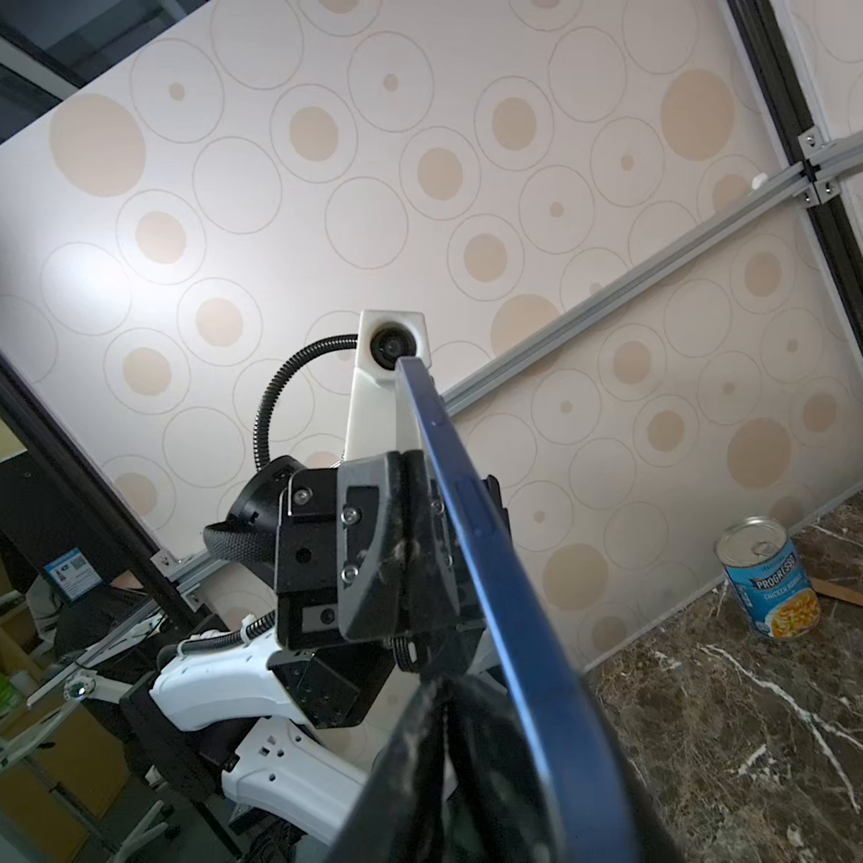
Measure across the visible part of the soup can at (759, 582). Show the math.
True span ≈ 7.8 cm
Edge pixels: (736, 594), (801, 563)
Span in the image = sqrt((801 - 736)^2 + (594 - 563)^2) = 72 px
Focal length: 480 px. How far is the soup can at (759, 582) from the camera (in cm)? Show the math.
Distance from the camera = focal length * true span / span in the image = 480 * 7.8 / 72 = 52.0 cm
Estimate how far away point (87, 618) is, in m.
0.796
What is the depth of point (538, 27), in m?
0.605
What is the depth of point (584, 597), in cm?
75.3
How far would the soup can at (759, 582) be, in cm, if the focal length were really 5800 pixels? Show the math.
Distance from the camera = focal length * true span / span in the image = 5800 * 7.8 / 72 = 628.3 cm
